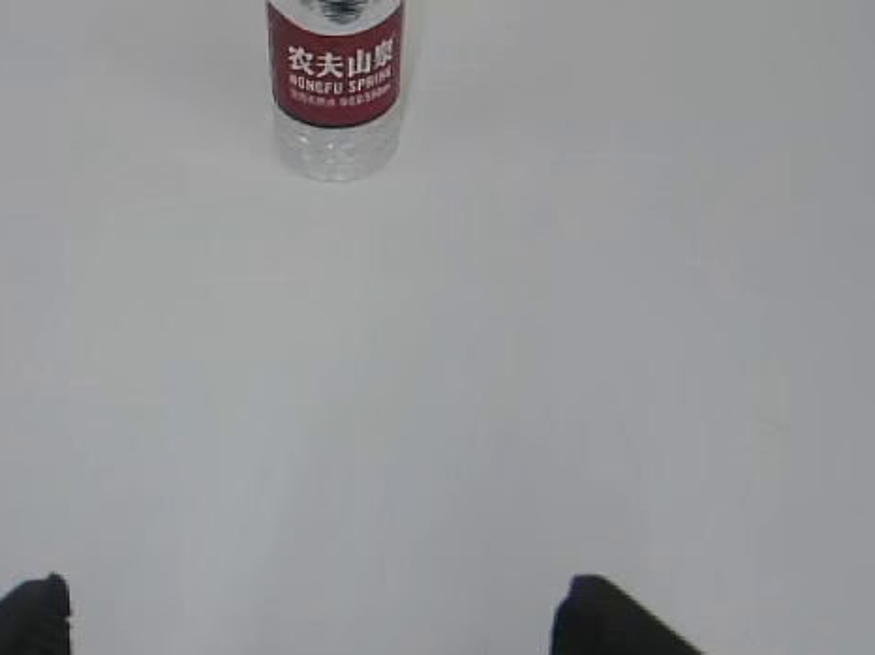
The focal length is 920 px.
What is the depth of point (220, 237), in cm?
44.8
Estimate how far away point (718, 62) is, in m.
0.51
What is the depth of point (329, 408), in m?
0.39
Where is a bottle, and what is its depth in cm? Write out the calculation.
Location: (337, 47)
Opposite edges: (275, 91), (399, 91)
Span in pixels = 399 - 275 = 124 px
Physical span: about 5.8 cm
Distance from the camera = focal length * physical span / span in pixels = 920 * 5.8 / 124 = 43.0 cm
